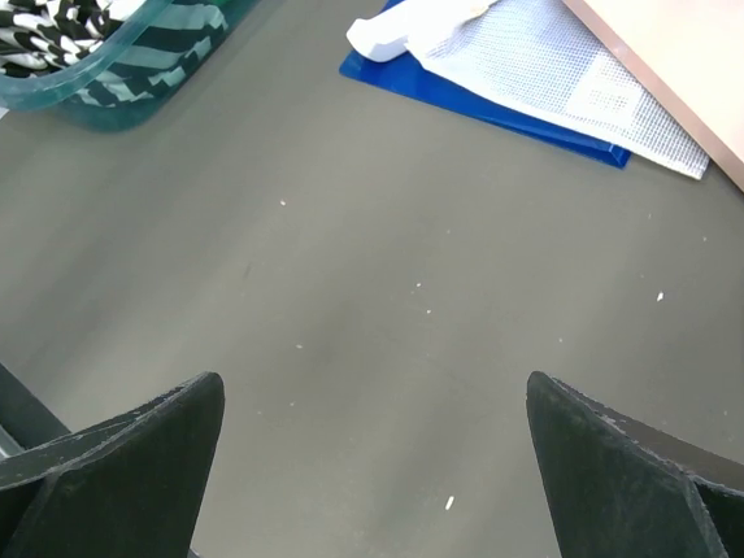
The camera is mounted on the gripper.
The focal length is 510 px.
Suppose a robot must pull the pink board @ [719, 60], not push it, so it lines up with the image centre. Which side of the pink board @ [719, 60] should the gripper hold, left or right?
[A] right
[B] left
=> B
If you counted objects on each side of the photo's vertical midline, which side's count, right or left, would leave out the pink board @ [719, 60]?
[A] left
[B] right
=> A
